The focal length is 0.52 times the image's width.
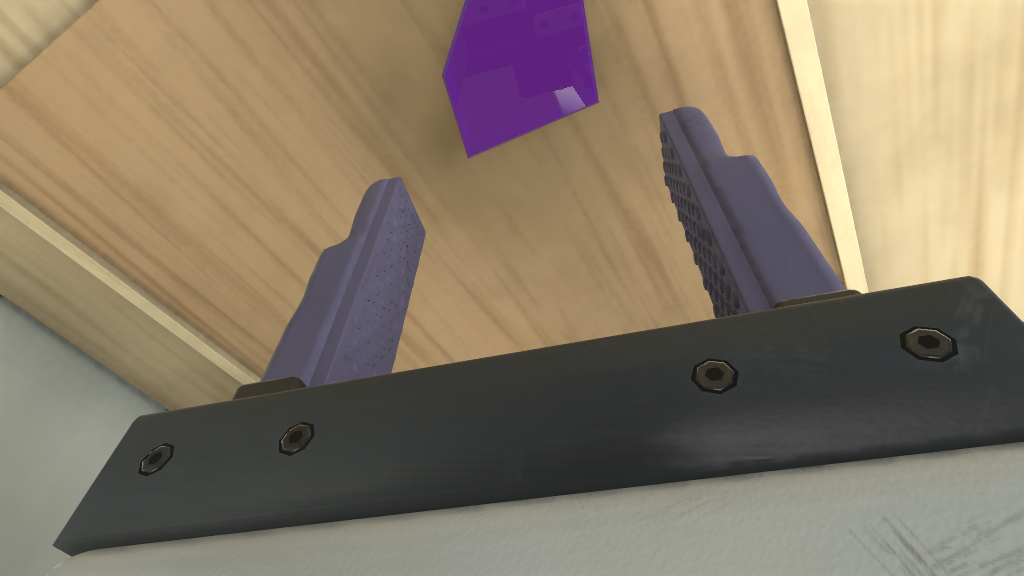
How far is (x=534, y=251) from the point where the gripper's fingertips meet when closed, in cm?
8.7

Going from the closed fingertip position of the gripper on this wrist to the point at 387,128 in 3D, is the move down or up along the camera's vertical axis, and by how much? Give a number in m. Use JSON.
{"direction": "up", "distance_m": 0.028}

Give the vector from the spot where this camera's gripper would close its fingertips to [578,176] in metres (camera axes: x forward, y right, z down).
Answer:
(0.062, 0.020, -0.013)

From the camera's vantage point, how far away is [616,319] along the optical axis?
260 millimetres

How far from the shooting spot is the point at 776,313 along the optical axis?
2.47 inches

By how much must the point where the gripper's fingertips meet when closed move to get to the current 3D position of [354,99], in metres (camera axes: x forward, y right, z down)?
(0.044, -0.061, -0.037)

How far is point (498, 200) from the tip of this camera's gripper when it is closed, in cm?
7.0

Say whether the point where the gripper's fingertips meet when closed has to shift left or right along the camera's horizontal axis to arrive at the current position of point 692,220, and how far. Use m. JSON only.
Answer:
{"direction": "right", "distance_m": 0.033}

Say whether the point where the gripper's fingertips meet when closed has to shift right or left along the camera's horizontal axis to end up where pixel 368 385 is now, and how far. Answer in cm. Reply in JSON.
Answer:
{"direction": "left", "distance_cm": 2.5}

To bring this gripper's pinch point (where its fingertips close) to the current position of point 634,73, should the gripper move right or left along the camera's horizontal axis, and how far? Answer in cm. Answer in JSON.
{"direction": "right", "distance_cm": 3.6}

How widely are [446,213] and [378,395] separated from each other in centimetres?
16.0

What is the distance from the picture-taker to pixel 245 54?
184 mm

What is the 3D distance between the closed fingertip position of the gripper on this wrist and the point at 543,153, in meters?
0.060

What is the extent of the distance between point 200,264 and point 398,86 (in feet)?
0.419

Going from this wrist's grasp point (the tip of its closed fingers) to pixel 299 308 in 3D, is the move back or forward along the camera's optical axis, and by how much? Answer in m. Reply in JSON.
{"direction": "back", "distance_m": 0.036}

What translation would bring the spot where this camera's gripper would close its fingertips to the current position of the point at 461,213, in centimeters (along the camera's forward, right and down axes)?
(7.4, -2.6, 0.0)

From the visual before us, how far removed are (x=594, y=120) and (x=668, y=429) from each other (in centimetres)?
16.0

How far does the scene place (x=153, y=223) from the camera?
0.229m

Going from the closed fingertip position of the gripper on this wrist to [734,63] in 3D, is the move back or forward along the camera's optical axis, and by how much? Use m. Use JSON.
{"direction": "forward", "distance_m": 0.033}

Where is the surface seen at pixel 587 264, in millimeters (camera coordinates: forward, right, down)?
(239, 33, -10)
